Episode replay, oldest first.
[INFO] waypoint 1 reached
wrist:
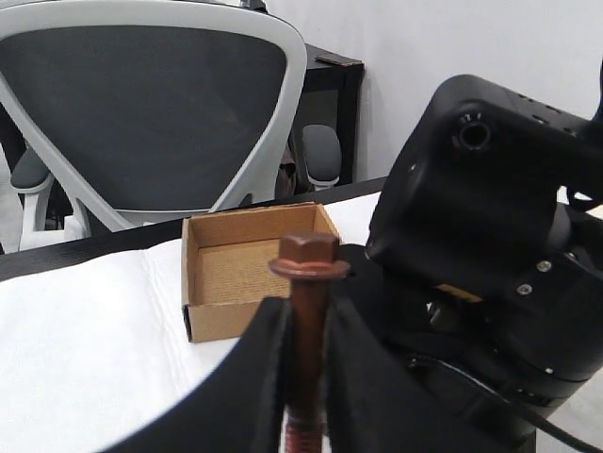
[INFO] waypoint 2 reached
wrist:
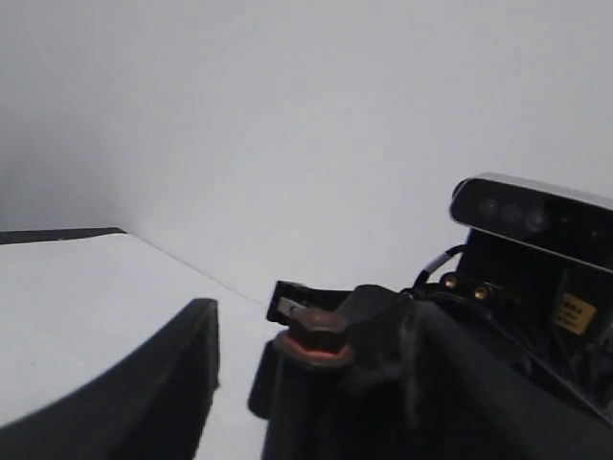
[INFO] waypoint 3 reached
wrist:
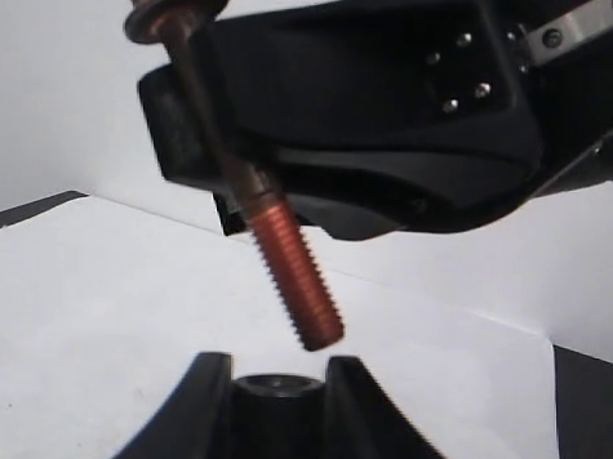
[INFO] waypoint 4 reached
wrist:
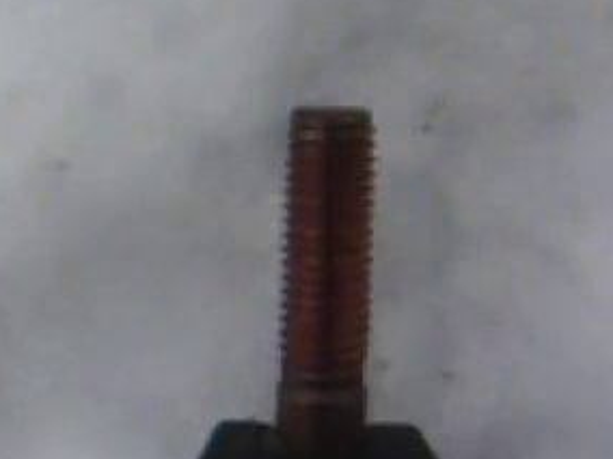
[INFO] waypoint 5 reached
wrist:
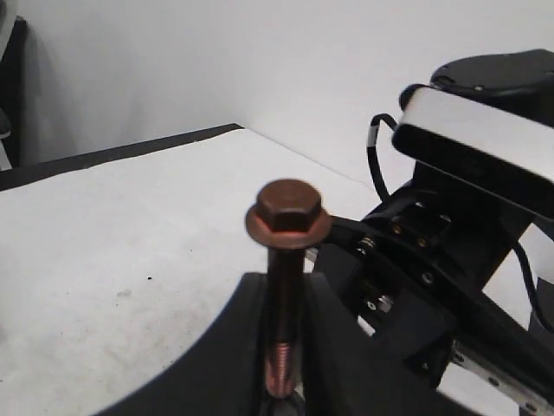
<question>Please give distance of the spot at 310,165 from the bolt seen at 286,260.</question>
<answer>74.0 centimeters.</answer>
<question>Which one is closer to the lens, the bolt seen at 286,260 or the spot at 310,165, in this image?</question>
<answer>The bolt seen at 286,260.</answer>
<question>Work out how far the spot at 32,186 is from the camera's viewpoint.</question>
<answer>53.9 centimeters.</answer>
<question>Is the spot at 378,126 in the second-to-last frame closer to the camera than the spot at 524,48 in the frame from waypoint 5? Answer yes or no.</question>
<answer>Yes.</answer>
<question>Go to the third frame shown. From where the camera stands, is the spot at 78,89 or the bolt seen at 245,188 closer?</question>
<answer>The bolt seen at 245,188.</answer>
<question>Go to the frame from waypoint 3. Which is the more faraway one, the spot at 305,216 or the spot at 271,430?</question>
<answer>The spot at 305,216.</answer>
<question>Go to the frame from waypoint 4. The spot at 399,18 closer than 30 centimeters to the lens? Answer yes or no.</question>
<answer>Yes.</answer>
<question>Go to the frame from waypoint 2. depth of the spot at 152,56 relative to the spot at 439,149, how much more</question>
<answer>22.1 centimeters.</answer>
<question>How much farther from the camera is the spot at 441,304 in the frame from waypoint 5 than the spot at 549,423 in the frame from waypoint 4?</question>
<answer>2.7 centimeters.</answer>
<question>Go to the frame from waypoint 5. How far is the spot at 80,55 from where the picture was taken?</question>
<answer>119.5 centimeters.</answer>
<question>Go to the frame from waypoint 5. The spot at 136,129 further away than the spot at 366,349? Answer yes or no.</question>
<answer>Yes.</answer>
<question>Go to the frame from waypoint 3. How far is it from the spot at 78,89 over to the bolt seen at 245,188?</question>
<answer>79.4 centimeters.</answer>
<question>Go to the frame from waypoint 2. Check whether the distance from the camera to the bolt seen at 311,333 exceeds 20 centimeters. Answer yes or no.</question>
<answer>No.</answer>
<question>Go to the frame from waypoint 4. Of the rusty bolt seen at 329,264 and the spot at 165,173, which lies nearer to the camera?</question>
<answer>The rusty bolt seen at 329,264.</answer>
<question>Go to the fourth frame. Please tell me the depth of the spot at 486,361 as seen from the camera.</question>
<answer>15.0 centimeters.</answer>
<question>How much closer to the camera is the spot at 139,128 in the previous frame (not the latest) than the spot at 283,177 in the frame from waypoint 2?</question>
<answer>62.8 centimeters.</answer>
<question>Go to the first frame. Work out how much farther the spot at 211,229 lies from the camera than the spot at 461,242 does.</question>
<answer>35.2 centimeters.</answer>
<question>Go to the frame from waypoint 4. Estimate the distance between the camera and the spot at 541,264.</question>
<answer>14.8 centimeters.</answer>
